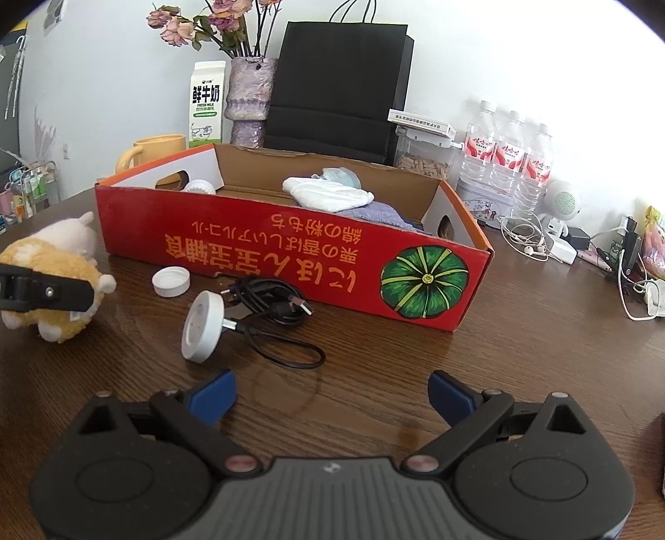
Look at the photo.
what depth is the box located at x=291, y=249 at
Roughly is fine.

Around 205mm

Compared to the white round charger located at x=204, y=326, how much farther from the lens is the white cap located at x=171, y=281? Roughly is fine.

Around 61mm

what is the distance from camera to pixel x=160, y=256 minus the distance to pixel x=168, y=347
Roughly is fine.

Around 59mm

